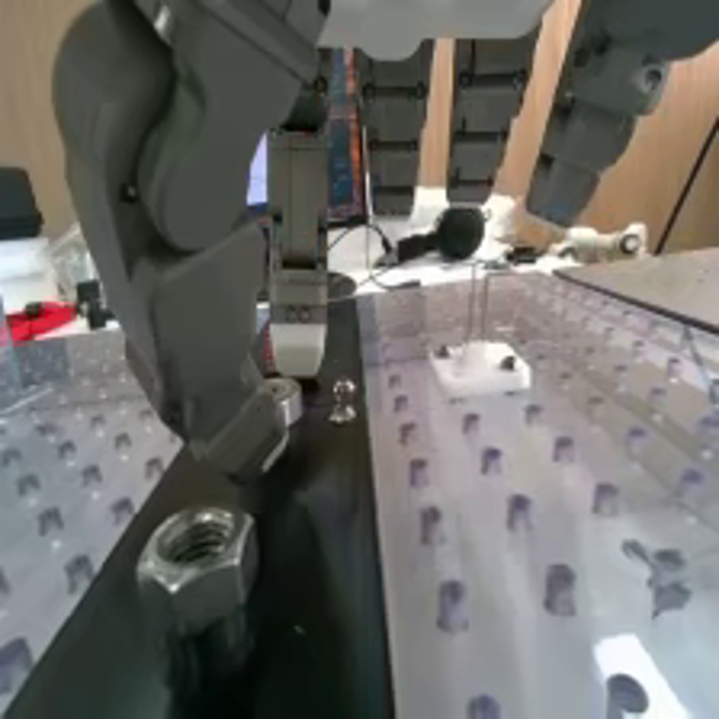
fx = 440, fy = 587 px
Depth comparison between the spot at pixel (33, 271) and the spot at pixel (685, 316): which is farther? The spot at pixel (33, 271)
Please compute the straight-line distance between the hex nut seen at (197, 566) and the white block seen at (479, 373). 14.2 centimetres
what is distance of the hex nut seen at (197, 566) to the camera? 7.4 centimetres
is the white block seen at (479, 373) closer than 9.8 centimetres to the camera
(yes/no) No
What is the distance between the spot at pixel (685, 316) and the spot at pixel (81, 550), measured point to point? 30.3 centimetres
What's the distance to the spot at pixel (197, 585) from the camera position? 7.3 centimetres
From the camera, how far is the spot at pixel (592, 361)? 20.7 centimetres
